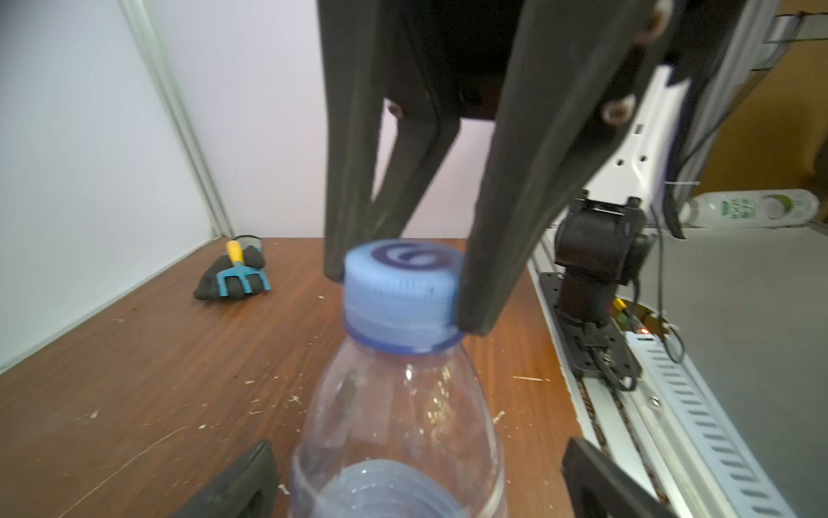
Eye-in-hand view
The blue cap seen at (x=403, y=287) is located 58 mm from the end effector's fingertips.
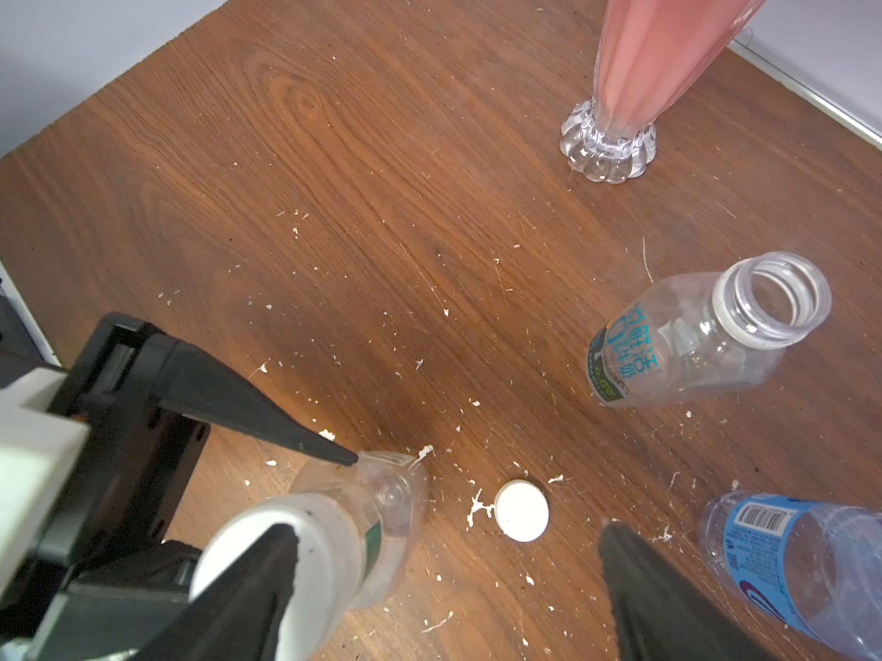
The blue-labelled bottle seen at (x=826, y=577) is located 210 mm from the end effector's fingertips.
